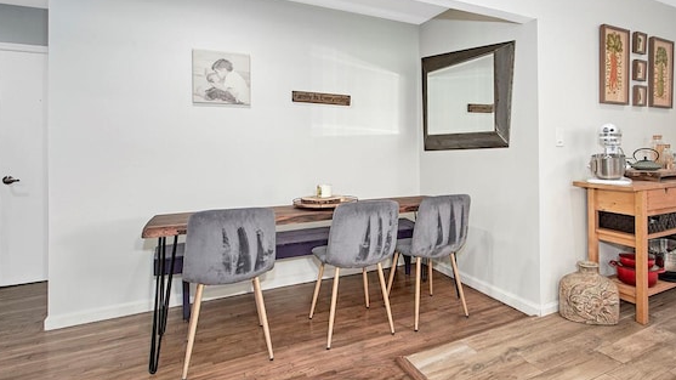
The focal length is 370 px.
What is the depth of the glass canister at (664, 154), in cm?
300.0
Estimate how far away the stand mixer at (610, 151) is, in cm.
257.4
